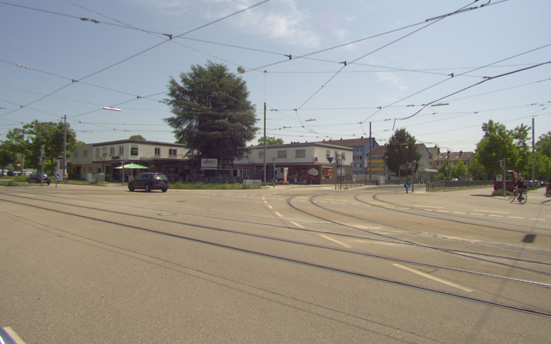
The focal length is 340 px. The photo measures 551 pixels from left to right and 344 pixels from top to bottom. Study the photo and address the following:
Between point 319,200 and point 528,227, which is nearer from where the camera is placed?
point 528,227

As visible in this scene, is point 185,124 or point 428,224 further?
point 185,124

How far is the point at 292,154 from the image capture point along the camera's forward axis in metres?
61.2

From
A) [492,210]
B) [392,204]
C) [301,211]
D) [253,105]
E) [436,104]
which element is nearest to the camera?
[301,211]

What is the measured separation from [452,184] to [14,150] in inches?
3049

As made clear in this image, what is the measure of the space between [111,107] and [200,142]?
1745 centimetres

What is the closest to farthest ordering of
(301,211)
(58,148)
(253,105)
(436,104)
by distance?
1. (301,211)
2. (436,104)
3. (253,105)
4. (58,148)

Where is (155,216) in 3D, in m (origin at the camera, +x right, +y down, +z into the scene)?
(-4.20, 1.52, 11.93)

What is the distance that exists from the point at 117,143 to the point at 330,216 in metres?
53.6

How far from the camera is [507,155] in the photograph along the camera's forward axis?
34.4m

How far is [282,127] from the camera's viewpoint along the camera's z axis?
87.9 ft

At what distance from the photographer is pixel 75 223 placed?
963 cm

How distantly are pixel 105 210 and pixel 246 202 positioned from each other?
722cm

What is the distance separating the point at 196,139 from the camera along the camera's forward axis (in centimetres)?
5046

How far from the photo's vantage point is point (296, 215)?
1308cm

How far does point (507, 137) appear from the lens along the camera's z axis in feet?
114

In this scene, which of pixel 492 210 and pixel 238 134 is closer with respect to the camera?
pixel 492 210

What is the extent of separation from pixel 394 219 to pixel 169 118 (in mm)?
43135

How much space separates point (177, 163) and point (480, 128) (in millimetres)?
43558

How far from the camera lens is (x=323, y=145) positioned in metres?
60.7

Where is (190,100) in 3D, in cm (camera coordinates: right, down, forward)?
(-1288, -1053, 5120)

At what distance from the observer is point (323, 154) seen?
60.7 meters

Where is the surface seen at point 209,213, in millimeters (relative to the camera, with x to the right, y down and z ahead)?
(-2563, 1566, 13213)
